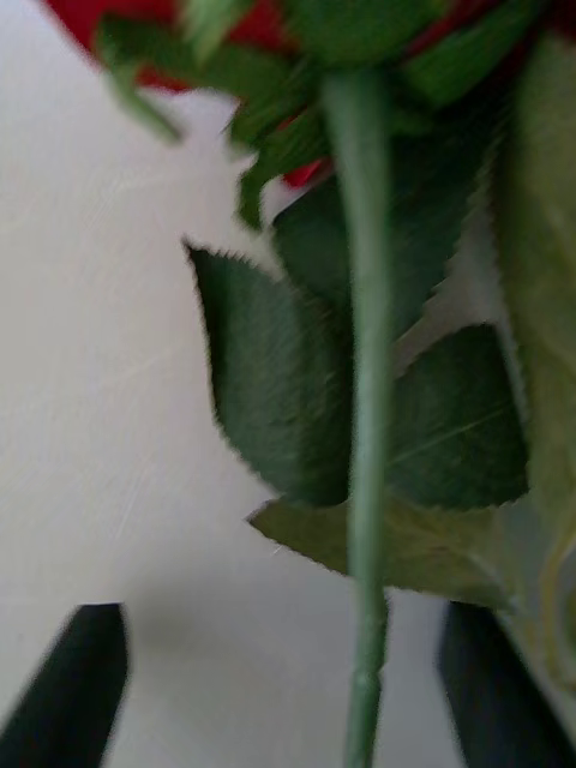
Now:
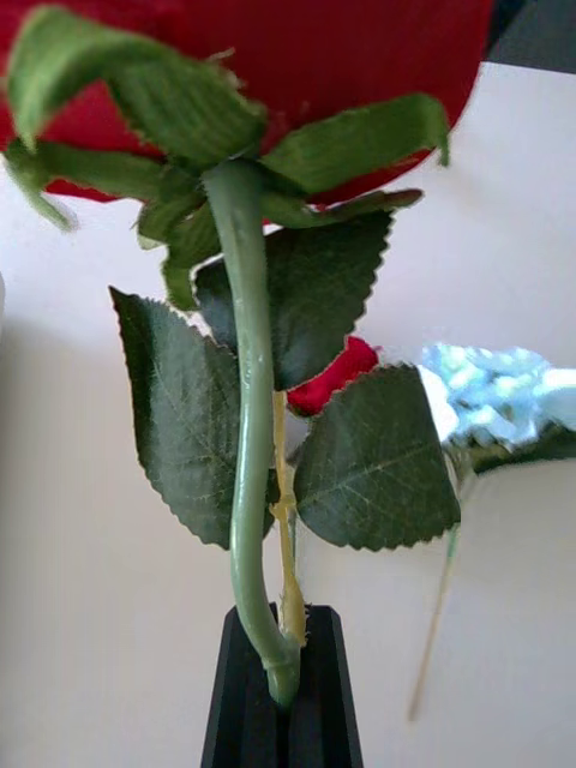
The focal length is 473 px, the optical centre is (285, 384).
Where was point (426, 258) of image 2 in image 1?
out of view
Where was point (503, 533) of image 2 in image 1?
out of view
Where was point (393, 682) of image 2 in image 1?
out of view
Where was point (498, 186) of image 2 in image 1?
out of view
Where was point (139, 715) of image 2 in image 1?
out of view
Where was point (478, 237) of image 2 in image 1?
out of view
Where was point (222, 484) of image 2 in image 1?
moved
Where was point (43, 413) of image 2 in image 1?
out of view
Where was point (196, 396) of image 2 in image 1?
moved
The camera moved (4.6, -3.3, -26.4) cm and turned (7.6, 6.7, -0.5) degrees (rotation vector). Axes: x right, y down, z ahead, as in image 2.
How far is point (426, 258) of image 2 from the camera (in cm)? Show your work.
In image 1: out of view, so can't triangulate
Estimated depth: about 38.5 cm
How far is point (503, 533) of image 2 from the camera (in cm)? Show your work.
In image 1: out of view, so can't triangulate
Estimated depth: about 37.2 cm
